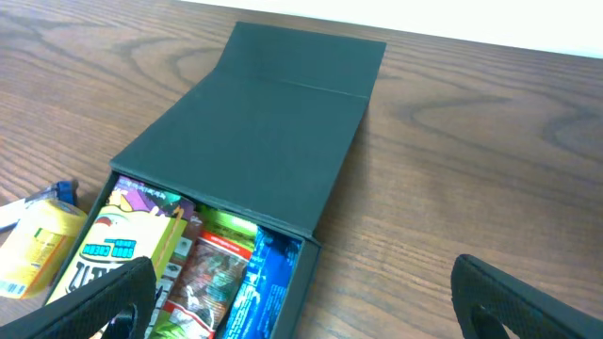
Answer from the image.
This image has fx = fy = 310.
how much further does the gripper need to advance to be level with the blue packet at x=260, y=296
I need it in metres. 0.118 metres
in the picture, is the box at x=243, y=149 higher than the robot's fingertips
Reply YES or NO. YES
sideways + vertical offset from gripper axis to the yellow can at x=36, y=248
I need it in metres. 0.266 metres to the left, 0.129 metres down
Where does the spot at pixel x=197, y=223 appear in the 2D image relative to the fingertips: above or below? above
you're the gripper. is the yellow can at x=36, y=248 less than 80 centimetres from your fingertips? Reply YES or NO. YES
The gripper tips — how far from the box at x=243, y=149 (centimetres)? 20.8 centimetres
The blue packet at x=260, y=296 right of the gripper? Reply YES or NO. NO
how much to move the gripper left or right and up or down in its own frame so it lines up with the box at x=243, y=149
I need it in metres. 0.053 metres to the left, 0.033 metres down
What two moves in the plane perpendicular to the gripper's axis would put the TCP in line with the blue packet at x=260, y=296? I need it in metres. 0.033 metres to the left, 0.135 metres down
